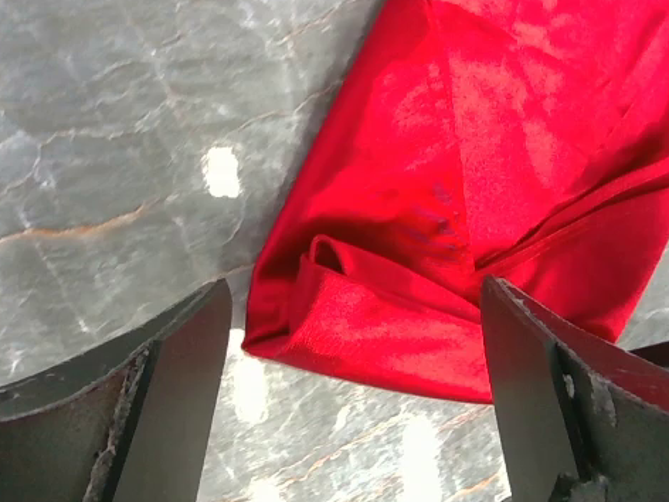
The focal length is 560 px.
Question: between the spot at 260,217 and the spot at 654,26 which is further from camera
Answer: The spot at 654,26

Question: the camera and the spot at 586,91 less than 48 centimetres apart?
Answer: Yes

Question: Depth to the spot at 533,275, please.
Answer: About 27.4 centimetres

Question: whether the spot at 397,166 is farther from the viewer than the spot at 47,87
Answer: Yes

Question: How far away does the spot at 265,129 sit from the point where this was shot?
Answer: About 19.6 centimetres

